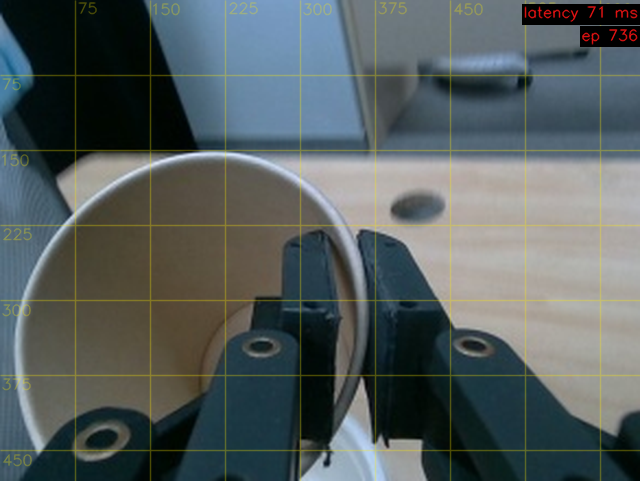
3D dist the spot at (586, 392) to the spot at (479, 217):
180 mm
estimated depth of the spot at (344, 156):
1829 mm
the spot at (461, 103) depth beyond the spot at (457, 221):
1486 mm
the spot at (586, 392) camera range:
279 mm
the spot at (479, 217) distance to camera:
422 mm
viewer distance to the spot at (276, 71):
1697 mm
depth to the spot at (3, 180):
256 mm
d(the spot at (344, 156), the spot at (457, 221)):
1439 mm
